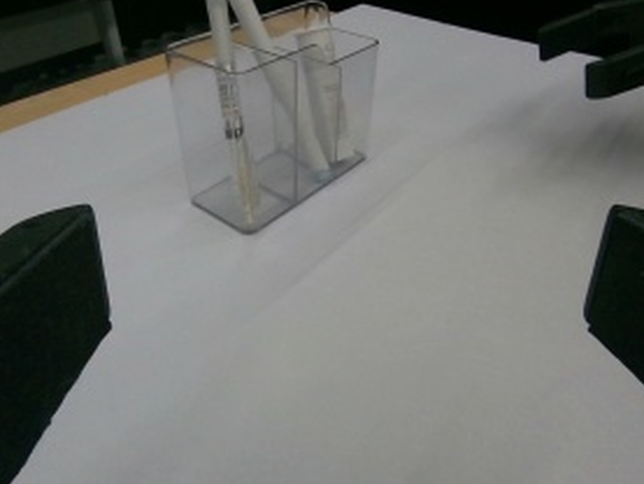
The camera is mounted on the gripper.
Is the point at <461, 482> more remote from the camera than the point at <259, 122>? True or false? false
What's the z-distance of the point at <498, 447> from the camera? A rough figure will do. approx. 0.21 metres
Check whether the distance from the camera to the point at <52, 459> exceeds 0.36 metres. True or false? false
